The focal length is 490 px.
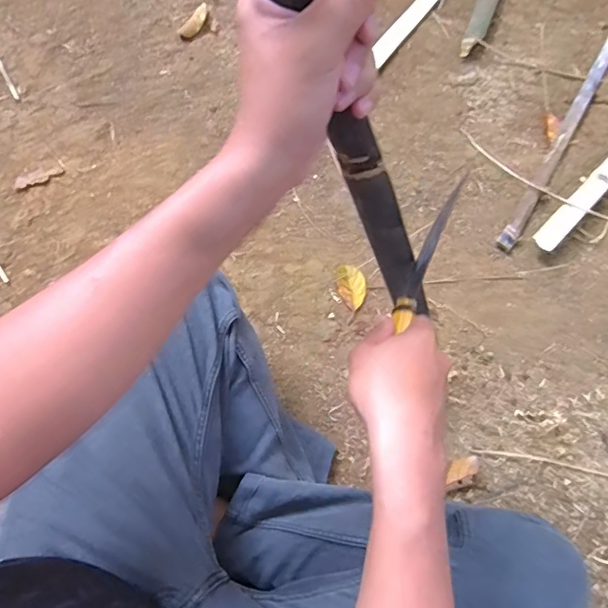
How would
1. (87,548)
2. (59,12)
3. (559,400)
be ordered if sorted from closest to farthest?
1. (87,548)
2. (559,400)
3. (59,12)

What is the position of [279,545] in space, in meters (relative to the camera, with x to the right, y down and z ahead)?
(-0.028, 0.280, 0.542)

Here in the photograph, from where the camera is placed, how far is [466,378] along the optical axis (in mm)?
781

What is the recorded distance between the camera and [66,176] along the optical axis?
893 millimetres

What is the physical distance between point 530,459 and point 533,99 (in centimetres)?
69.9

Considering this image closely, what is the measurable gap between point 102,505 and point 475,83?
3.240 feet

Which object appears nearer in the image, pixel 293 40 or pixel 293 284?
pixel 293 40

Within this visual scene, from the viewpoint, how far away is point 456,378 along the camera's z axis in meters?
0.780

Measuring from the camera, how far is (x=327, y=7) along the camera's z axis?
250 mm

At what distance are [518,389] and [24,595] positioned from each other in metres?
0.712

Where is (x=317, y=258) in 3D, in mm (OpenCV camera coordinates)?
(21, -75, 850)

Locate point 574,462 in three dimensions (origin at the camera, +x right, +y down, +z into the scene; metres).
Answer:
(0.401, 0.239, 0.731)

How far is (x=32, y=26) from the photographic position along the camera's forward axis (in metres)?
1.021

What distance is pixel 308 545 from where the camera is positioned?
52.8 centimetres

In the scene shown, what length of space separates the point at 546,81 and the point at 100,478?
107.4 centimetres

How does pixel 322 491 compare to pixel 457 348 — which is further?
pixel 457 348

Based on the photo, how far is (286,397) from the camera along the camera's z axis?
0.751 m

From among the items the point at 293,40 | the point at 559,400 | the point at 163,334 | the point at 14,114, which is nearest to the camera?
the point at 293,40

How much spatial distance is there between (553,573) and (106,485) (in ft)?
1.410

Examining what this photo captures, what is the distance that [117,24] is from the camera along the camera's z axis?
3.415ft

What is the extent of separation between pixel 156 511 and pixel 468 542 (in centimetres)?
30.7

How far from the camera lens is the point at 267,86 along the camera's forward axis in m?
0.275

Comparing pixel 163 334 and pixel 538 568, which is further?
pixel 538 568
